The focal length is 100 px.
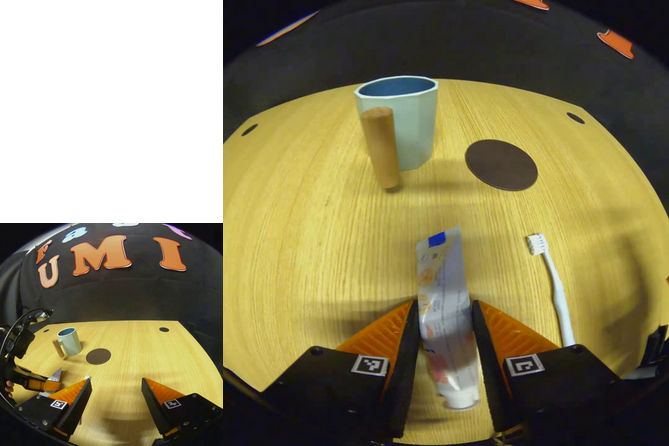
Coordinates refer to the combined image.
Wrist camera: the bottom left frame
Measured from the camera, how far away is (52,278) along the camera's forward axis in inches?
20.68

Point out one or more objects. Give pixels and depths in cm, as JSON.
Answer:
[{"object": "tube", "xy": [55, 375], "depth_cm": 23.5}]

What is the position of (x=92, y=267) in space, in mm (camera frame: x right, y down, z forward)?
(-113, -428, 431)

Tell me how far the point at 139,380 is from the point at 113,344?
0.20 meters

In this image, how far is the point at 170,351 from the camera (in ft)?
0.99

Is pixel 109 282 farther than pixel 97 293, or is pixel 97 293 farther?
pixel 97 293

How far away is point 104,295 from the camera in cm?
53.1

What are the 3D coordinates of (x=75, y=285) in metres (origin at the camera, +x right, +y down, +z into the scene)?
(-0.232, -0.355, 0.530)

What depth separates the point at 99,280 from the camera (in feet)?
1.57

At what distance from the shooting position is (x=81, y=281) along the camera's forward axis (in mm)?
503

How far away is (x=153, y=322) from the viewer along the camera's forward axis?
0.52 m

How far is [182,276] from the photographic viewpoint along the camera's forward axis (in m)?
0.32

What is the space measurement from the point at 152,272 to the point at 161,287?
102mm

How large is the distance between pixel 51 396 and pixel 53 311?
2.721ft

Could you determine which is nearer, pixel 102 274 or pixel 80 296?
pixel 102 274

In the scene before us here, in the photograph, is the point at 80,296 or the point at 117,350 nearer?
the point at 117,350

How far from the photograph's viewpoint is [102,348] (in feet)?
1.23

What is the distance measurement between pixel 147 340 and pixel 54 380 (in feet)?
1.22
